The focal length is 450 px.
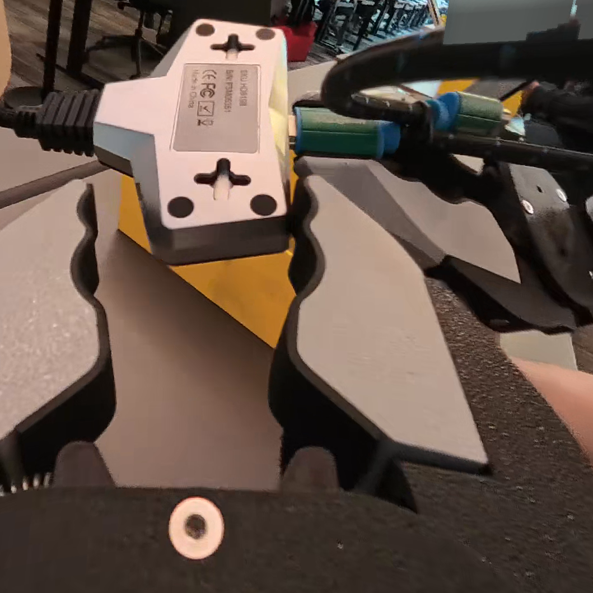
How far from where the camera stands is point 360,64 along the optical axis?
0.289 feet

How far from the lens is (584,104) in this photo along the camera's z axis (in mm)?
1828

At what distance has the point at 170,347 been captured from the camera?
37.3 centimetres

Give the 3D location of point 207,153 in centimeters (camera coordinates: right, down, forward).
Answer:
(-2.6, -4.1, 11.8)

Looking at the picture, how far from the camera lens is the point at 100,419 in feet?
0.246

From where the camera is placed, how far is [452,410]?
77 mm

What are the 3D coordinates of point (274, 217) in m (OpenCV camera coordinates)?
(-0.007, -0.021, 0.115)

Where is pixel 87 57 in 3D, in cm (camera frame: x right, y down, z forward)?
(-138.8, -158.2, 251.0)

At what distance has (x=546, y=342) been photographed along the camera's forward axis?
2.103ft

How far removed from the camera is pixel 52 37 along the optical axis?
1.592 meters

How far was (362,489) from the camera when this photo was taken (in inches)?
2.99

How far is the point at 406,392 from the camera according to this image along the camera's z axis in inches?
3.05
